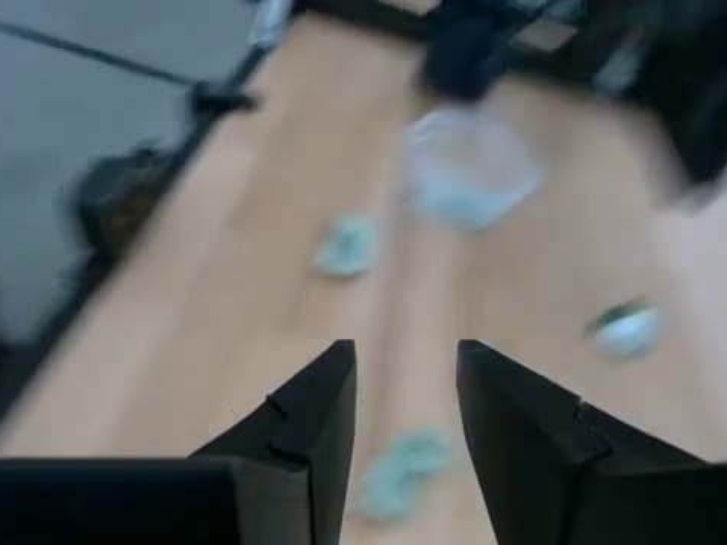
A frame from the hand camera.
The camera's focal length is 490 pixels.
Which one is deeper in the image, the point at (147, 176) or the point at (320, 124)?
It's the point at (320, 124).
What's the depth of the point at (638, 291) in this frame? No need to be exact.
40 cm from the camera.
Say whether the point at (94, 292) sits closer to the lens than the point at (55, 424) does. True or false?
False.
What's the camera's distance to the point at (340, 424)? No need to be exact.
About 8 cm from the camera.
